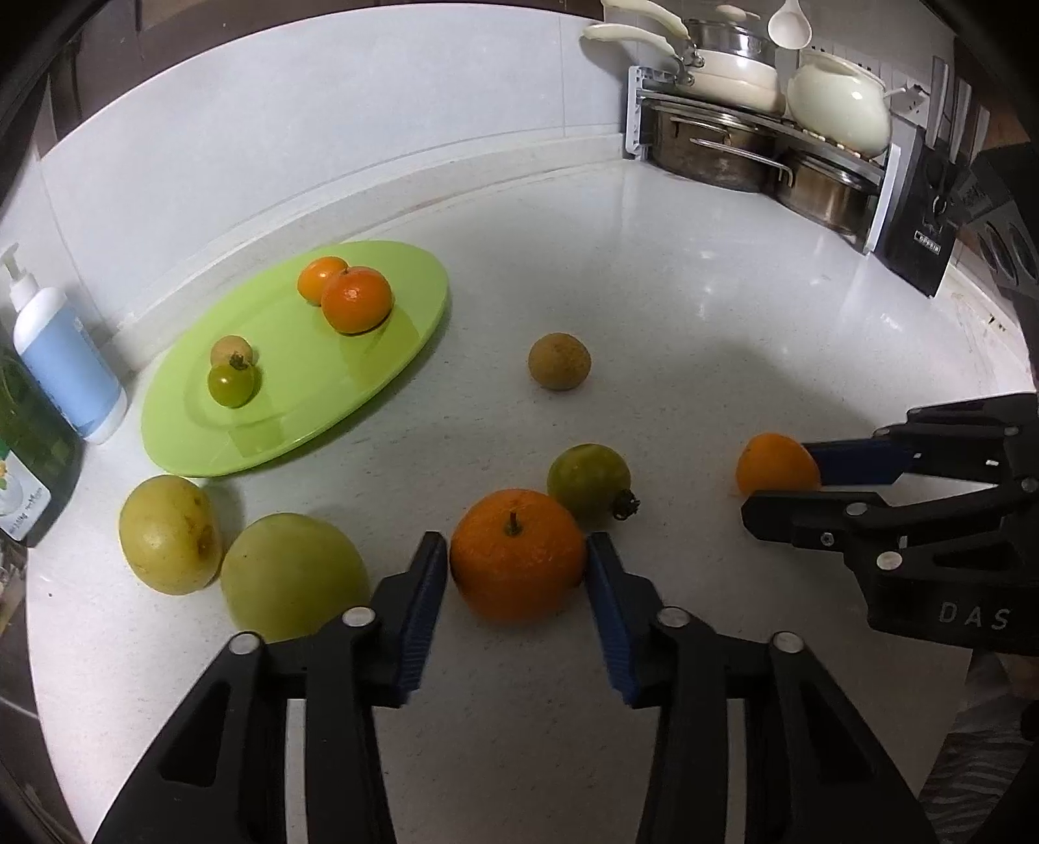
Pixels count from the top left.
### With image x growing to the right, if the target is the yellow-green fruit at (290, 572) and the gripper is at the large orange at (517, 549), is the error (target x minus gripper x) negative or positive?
Negative

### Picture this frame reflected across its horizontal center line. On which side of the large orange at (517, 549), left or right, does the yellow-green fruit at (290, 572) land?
Left

